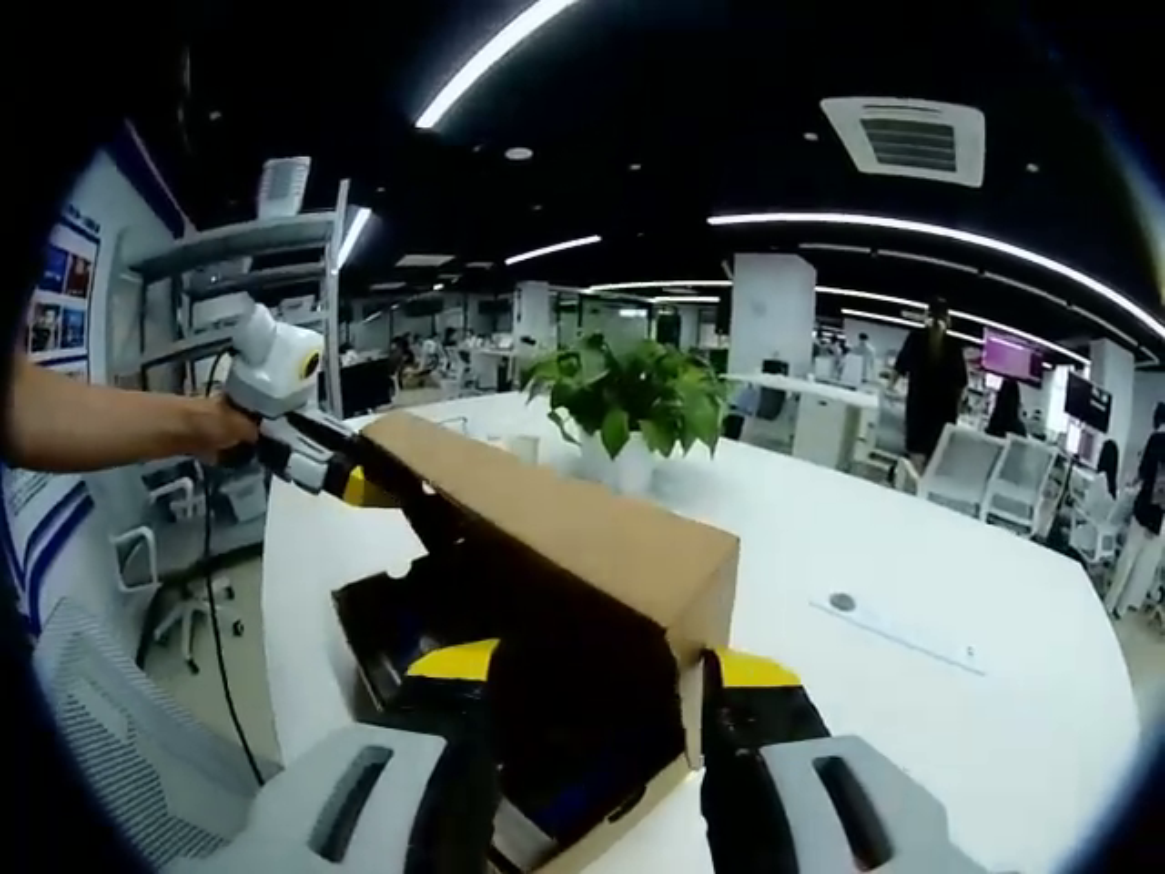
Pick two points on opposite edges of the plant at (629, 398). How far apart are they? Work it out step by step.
Actual size ≈ 36.1 cm
Edge pixels: (522, 384), (722, 411)
Size in the image = sqrt((722 - 522)^2 + (411 - 384)^2) = 202 px
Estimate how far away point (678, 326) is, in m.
5.598
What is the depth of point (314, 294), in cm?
257.7
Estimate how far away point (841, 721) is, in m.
0.245
